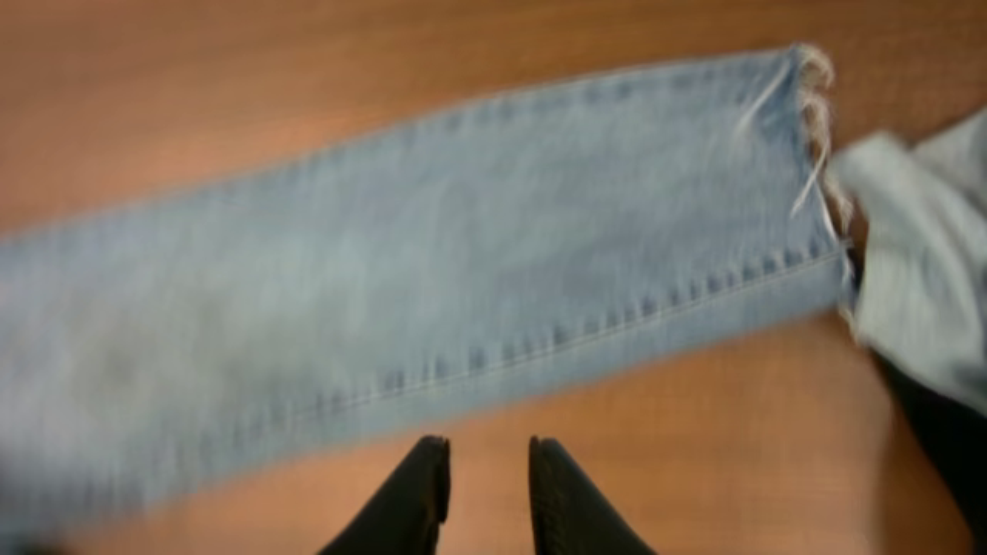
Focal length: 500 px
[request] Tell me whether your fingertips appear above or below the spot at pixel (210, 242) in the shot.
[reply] Below
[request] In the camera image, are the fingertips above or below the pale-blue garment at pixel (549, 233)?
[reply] Below
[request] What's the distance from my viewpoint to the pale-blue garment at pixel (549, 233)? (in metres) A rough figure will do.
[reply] 0.26 meters
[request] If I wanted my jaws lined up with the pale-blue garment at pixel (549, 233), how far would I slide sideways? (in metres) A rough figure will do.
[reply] Right: 0.03 meters
